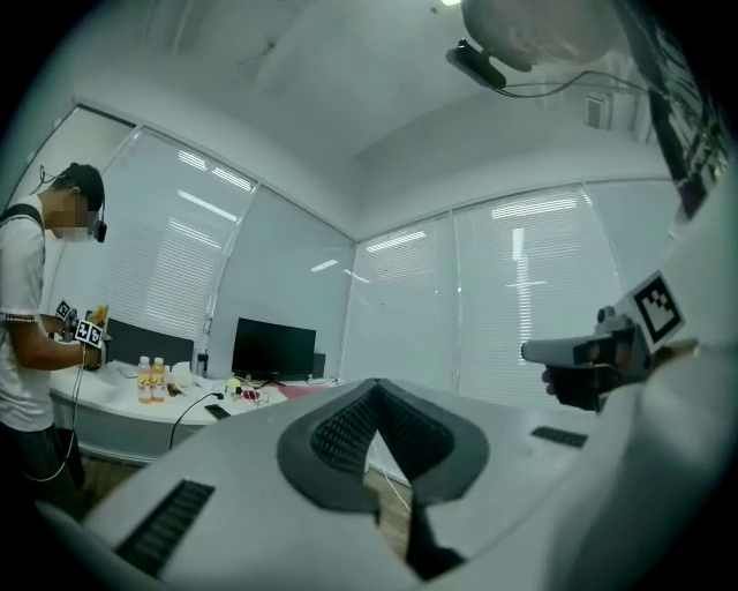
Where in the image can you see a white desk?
(115, 405)

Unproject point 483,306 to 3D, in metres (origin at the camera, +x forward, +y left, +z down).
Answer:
(1.135, -0.812, 0.085)

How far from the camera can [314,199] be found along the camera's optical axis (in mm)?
1732

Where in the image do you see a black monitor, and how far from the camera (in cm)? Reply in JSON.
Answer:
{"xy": [273, 349], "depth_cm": 115.8}

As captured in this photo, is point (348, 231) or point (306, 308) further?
point (348, 231)

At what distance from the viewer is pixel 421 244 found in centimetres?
159.2

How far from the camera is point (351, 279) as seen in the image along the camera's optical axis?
81.11 inches

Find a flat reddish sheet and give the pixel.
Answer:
[296, 394]

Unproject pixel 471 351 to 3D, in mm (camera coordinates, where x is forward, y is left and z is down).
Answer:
(1110, -707, 404)

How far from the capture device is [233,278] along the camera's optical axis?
1.117 meters

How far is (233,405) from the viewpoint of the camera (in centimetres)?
66.0

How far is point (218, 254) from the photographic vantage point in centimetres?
103.3

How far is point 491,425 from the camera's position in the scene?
0.171 feet

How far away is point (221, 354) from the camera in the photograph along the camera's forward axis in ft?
3.263

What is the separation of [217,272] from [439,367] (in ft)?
5.886

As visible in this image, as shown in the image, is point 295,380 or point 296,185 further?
point 296,185

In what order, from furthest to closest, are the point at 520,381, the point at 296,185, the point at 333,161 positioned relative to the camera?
1. the point at 333,161
2. the point at 296,185
3. the point at 520,381

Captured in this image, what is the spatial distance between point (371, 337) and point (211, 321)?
52.96 inches

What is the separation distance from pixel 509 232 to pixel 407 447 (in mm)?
1601

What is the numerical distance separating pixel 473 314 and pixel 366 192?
223.6 cm
